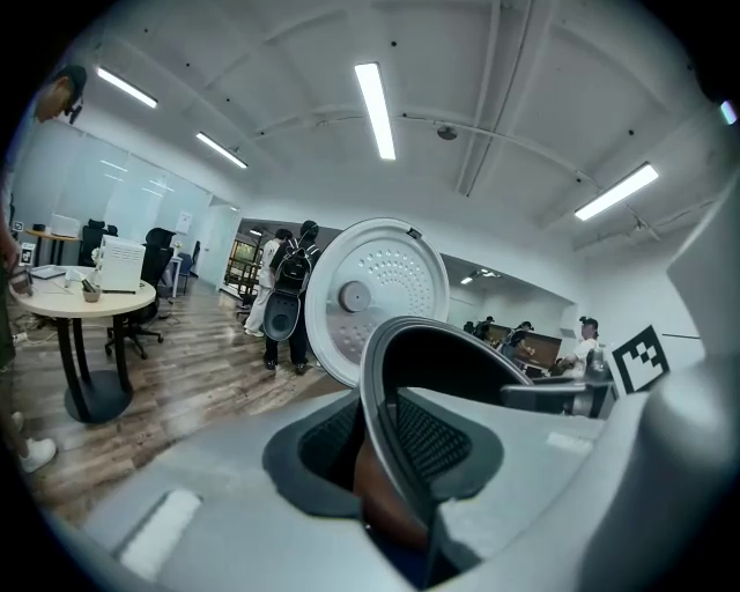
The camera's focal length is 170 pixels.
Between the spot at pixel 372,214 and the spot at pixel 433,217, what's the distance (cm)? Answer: Roughly 108.9cm.
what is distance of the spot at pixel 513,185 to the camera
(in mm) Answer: Depth: 2012mm.
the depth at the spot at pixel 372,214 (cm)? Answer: The camera is 303.1cm from the spot at pixel 372,214.
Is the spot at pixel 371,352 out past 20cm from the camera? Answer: No
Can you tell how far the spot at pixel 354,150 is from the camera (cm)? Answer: I'd estimate 265.3cm.
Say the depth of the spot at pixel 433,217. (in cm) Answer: The camera is 280.1cm from the spot at pixel 433,217.
